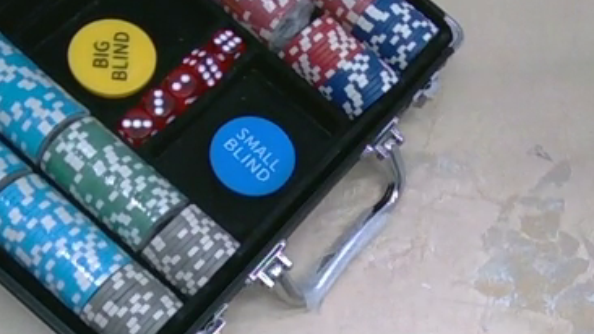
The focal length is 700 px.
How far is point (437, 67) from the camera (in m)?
0.424
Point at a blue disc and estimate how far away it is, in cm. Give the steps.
Location: (253, 148)
Edge pixels: (210, 157), (294, 157)
Size in the image = 294 - 210 = 84 px
Actual size: about 4.9 cm
Distance from the camera = focal length * actual size / size in the image = 700 * 4.9 / 84 = 40.8 cm
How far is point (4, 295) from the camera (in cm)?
37.0
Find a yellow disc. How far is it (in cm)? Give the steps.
Location: (109, 47)
Edge pixels: (68, 58), (156, 58)
Size in the image = 156 - 68 = 88 px
Actual size: about 5.0 cm
Distance from the camera = focal length * actual size / size in the image = 700 * 5.0 / 88 = 39.8 cm
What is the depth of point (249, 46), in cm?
41.4
